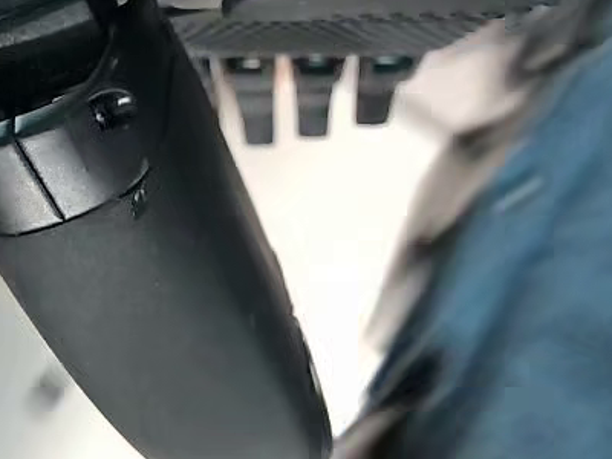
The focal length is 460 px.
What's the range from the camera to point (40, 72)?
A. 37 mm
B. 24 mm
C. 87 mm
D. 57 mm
D.
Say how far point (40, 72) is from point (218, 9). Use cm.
2.6 cm.
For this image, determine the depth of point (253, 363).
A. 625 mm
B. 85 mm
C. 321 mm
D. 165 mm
B.
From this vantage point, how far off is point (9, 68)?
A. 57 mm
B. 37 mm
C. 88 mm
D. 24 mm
A.
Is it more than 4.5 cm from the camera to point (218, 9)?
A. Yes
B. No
A.
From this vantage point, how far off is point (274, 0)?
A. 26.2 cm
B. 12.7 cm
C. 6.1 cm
C.
